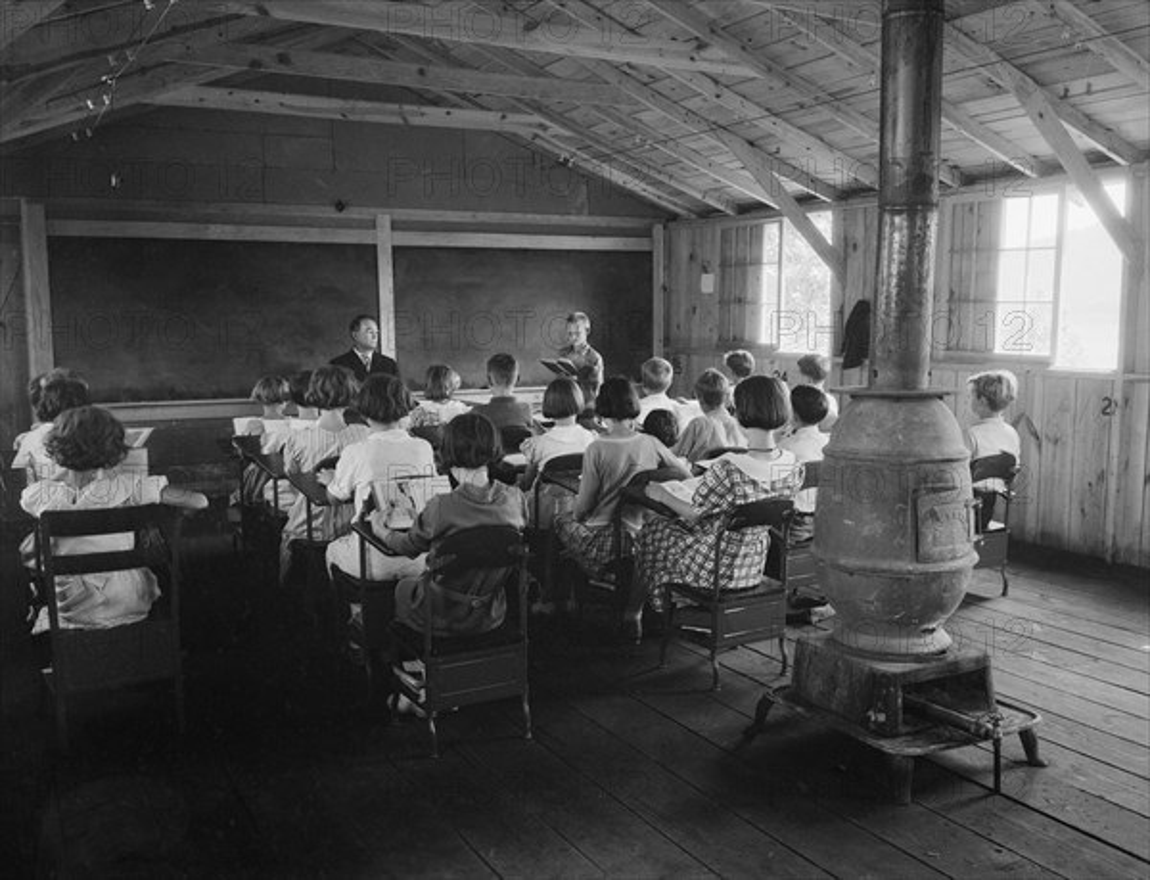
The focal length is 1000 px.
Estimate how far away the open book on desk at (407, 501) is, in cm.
387.1
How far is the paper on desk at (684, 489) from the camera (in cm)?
406.6
